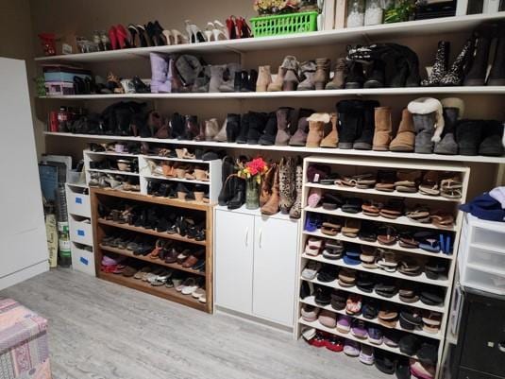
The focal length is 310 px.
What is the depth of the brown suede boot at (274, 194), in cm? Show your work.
Edges: (279, 167), (262, 214)
Real span ≈ 35.2 cm
Span in pixels = √((279 - 262)² + (214 - 167)²) = 50 px
Distance from the camera = focal length × real span / span in pixels = 310 × 35.2 / 50 = 218.2 cm
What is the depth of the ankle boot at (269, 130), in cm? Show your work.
Edges: (275, 111), (264, 145)
Real span ≈ 25.3 cm
Span in pixels = √((275 - 264)² + (145 - 111)²) = 36 px
Distance from the camera = focal length × real span / span in pixels = 310 × 25.3 / 36 = 217.9 cm
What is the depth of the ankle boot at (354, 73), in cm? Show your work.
Edges: (356, 61), (352, 88)
Real span ≈ 16.3 cm
Span in pixels = √((356 - 352)² + (88 - 61)²) = 27 px
Distance from the camera = focal length × real span / span in pixels = 310 × 16.3 / 27 = 187.1 cm
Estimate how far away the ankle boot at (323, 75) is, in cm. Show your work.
Edges: (323, 57), (320, 89)
Real span ≈ 20.2 cm
Span in pixels = √((323 - 320)² + (89 - 57)²) = 32 px
Distance from the camera = focal length × real span / span in pixels = 310 × 20.2 / 32 = 195.7 cm
